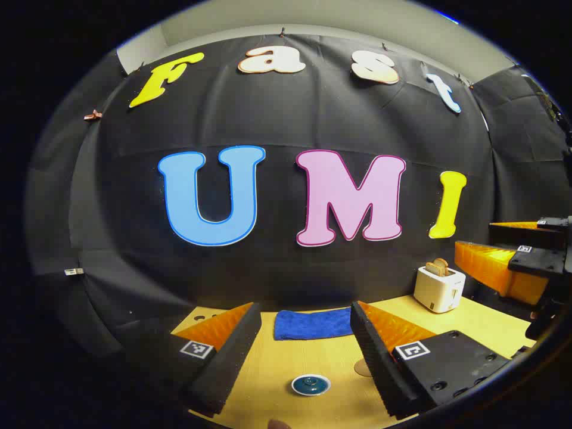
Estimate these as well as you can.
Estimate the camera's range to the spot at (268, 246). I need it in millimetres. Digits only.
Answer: 561
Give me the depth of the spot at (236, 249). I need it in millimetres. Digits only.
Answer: 558
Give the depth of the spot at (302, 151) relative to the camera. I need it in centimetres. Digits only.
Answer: 51.9
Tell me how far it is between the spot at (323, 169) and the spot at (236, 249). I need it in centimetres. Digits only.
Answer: 37.3
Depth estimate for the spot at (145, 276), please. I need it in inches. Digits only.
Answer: 21.7
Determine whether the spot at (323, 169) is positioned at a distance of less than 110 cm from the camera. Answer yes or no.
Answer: Yes.
